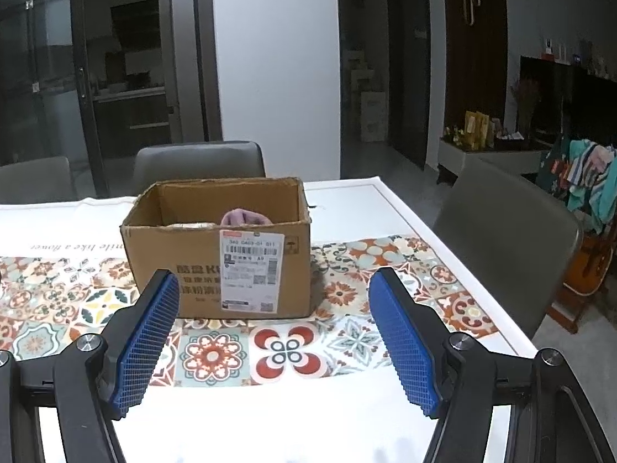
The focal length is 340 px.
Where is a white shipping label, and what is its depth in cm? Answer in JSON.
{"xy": [251, 256], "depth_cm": 39.2}
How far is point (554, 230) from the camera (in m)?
0.390
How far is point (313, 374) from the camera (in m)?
0.346
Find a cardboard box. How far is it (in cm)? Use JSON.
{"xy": [156, 244], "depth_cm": 38.9}
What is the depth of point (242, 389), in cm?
32.9
